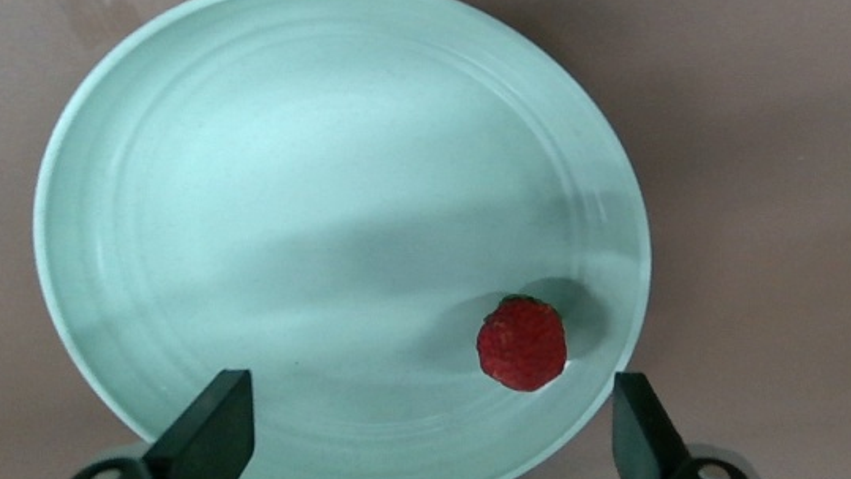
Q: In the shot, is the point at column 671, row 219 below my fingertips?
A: no
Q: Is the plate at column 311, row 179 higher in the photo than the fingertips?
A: yes
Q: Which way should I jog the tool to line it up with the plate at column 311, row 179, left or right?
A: left
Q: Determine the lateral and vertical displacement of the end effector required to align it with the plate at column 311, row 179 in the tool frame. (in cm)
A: left: 4.6, up: 4.9
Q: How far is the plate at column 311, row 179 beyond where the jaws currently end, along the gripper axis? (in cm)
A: 5.2
